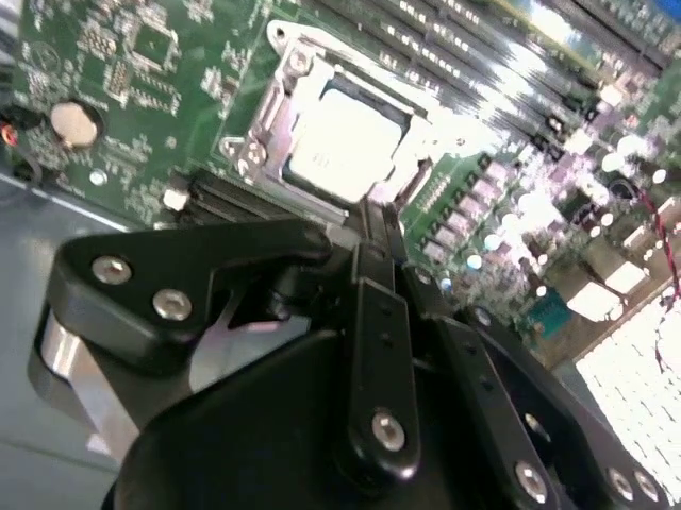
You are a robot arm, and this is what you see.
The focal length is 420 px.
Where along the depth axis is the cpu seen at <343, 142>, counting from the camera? 19.0 cm
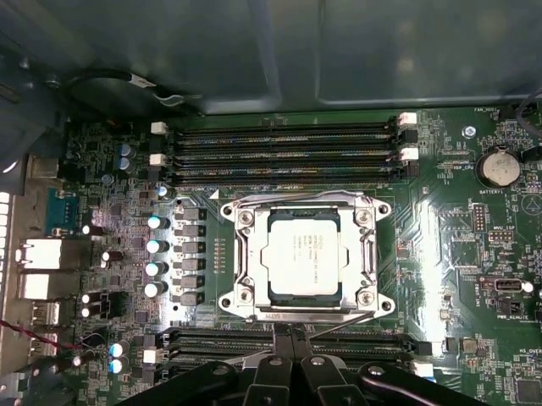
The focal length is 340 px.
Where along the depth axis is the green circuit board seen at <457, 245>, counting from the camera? 19.3 cm
